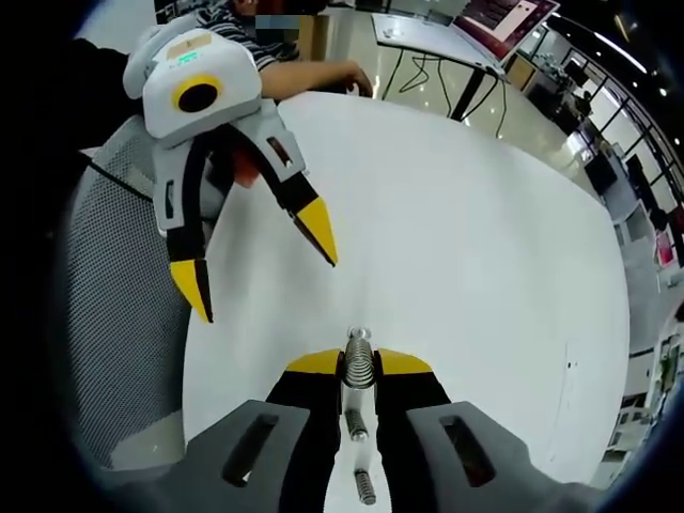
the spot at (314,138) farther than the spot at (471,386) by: 0.107 m
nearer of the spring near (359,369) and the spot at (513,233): the spring near (359,369)
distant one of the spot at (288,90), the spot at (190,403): the spot at (288,90)
